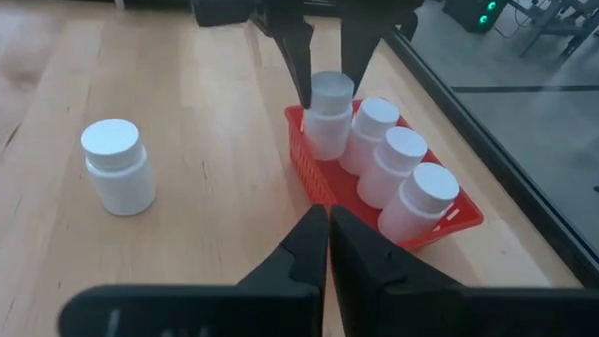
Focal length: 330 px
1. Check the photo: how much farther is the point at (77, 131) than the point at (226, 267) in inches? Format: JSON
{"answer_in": 2.4}
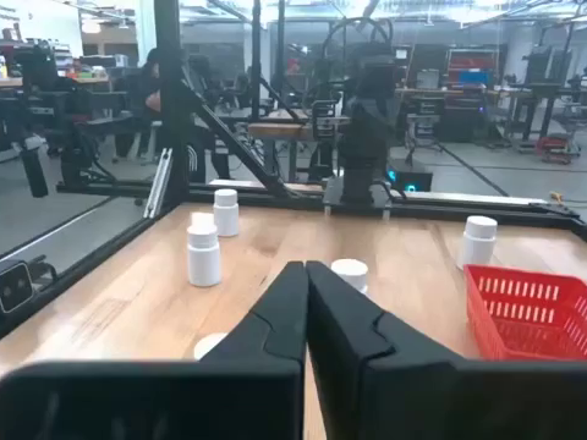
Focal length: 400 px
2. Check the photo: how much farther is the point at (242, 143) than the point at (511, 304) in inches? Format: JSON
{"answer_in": 13.3}
